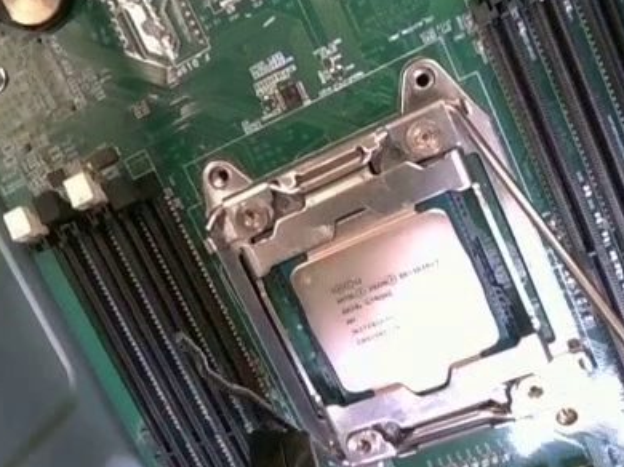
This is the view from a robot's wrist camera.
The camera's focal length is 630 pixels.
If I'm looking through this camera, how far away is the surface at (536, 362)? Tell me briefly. The distance from the camera to the surface at (536, 362) is 6.4 inches.
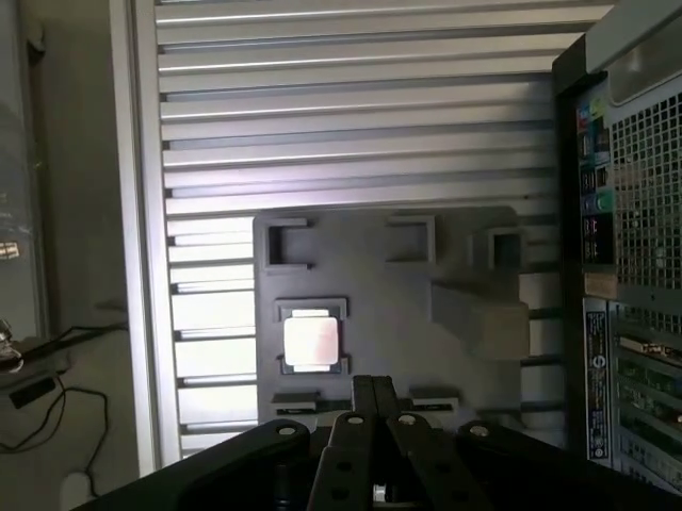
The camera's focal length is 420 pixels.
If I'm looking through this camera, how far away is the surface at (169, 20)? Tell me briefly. The distance from the camera to the surface at (169, 20) is 13.4 inches.
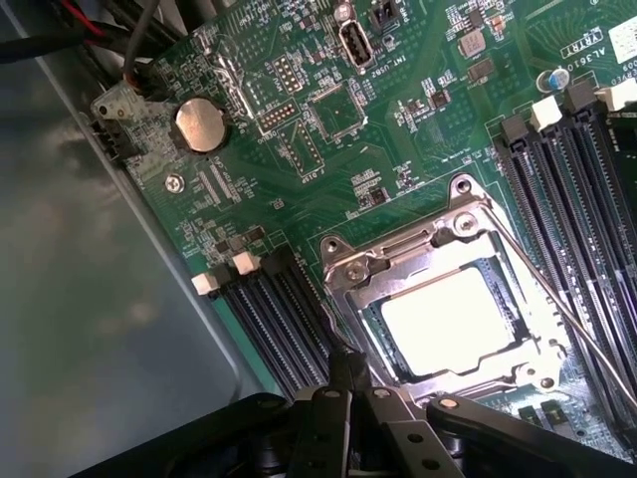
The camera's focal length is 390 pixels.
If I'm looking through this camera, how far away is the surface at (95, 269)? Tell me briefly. The distance from the camera to the surface at (95, 269) is 5.3 inches.
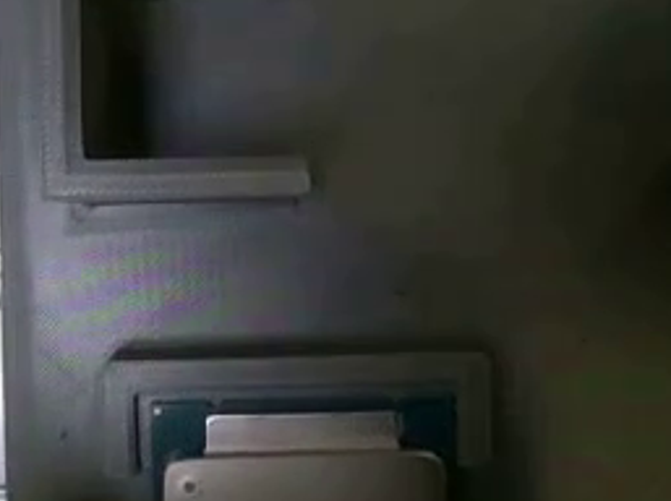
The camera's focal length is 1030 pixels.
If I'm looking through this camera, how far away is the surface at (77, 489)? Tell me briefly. The distance from the camera to the surface at (77, 489) is 6.2 inches.
